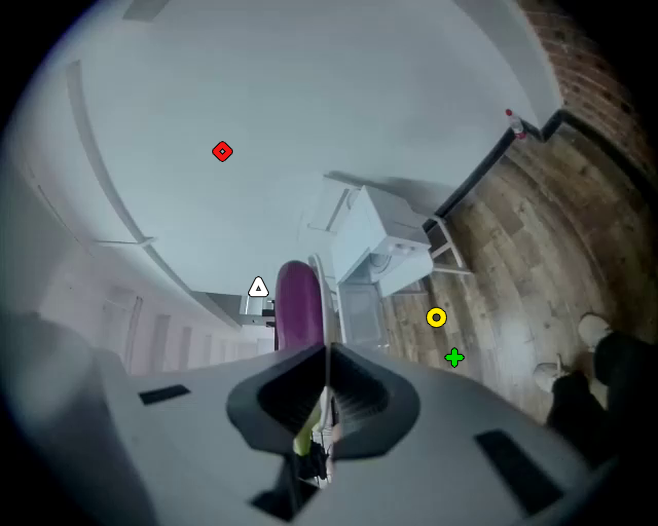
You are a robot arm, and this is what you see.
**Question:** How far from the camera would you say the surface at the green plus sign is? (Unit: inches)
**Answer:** 27.1 inches

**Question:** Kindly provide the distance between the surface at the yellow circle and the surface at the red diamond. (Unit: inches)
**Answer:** 57.7 inches

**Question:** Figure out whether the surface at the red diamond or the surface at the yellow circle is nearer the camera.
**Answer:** the surface at the red diamond

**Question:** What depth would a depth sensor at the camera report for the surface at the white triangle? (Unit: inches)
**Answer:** 61.7 inches

